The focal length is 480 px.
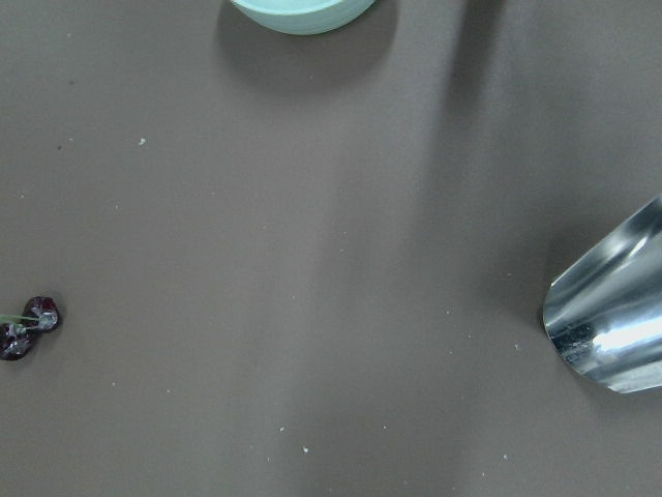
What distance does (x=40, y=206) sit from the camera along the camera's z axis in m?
0.364

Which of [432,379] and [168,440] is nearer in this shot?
[432,379]

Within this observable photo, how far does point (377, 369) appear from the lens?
0.969 ft

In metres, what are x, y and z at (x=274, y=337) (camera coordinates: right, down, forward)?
(-0.038, 0.059, 0.311)

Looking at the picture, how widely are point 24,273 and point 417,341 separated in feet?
0.958

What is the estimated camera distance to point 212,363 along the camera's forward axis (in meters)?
0.316

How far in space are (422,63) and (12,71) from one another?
0.332m

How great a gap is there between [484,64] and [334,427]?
0.826 feet

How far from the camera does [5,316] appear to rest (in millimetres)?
350

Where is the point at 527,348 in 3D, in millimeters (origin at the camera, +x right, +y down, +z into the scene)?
(114, 60, 281)

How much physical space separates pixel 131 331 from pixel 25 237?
11.9 centimetres

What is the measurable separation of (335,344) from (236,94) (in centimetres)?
19.1

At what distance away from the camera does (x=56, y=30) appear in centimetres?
39.1

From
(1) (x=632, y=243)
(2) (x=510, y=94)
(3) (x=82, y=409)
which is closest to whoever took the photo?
(1) (x=632, y=243)

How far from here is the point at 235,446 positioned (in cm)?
30.4

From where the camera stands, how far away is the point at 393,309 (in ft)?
0.982

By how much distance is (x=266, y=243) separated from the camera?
1.060 feet

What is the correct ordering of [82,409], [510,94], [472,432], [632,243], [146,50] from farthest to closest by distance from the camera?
1. [146,50]
2. [82,409]
3. [510,94]
4. [472,432]
5. [632,243]

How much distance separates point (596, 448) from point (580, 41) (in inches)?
9.72

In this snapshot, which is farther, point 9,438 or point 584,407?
point 9,438

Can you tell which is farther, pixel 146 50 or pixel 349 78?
pixel 146 50

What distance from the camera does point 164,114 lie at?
35.6 centimetres

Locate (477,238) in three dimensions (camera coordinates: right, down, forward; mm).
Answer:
(90, -5, 297)
